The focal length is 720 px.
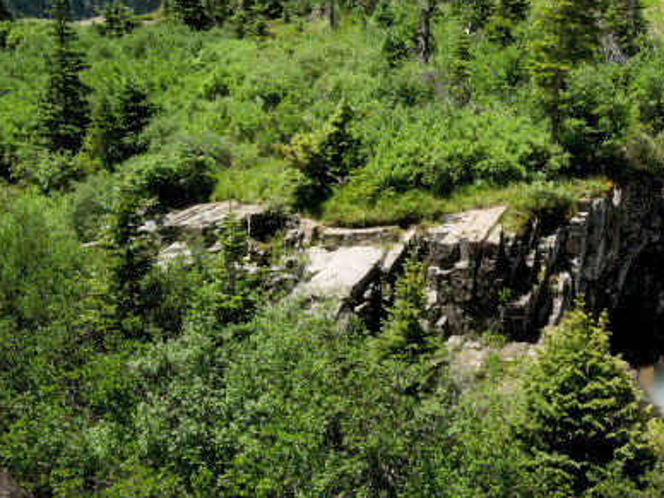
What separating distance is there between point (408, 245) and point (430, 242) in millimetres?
772

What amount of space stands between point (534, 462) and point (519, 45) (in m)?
22.9

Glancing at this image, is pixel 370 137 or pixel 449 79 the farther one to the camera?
pixel 449 79

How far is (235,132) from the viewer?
105 ft

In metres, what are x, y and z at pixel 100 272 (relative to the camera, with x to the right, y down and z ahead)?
(-6.37, 0.72, 20.76)

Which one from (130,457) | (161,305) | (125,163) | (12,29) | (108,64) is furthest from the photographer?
(12,29)

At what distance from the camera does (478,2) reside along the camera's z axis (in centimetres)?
4523

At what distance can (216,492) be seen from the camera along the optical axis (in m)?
15.2

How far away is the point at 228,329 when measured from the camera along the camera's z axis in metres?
18.8

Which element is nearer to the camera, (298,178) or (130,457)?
(130,457)

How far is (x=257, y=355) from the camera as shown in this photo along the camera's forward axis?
56.6 ft

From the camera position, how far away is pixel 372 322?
21858mm

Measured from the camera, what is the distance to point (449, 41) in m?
38.3

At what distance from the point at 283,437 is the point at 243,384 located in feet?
7.03

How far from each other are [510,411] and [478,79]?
19262 millimetres

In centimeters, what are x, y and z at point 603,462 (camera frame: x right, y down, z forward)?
(611, 479, 1531)

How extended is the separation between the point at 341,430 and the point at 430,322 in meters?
7.32

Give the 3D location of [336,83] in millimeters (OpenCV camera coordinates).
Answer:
(379, -7495, 33275)

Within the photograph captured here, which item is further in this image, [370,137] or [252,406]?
[370,137]

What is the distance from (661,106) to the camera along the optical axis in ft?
90.4

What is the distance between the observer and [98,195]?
28.5m

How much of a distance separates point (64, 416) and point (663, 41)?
34054 mm

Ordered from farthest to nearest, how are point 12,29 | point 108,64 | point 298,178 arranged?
point 12,29 → point 108,64 → point 298,178
